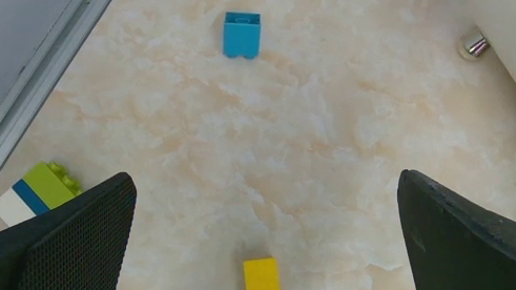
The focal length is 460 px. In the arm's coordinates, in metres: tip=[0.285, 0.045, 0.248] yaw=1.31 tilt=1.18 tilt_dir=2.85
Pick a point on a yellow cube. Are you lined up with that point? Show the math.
Yellow cube: pixel (260, 269)
Spot straight below the gripper: (243, 234)
Offset right in the image ≈ 0.012 m
Offset up in the image ≈ -0.027 m
Image right, in the arm's axes = (cos(yaw), sin(yaw)) = (cos(1.31), sin(1.31)) = (0.258, 0.966)
Image up, in the arm's axes = (-sin(yaw), cos(yaw)) = (-0.966, 0.258)
Move = offset right · image right + offset up · image up = 0.012 · (0.258, 0.966) + (-0.027) · (-0.966, 0.258) = (0.029, 0.005) m
Target = tip + move = (0.285, 0.045) + (0.029, 0.005) = (0.314, 0.050) m
Length of the move = √(0.029² + 0.005²) = 0.029 m
Lined up (within 0.02 m)? 0.029 ≥ 0.02, so no
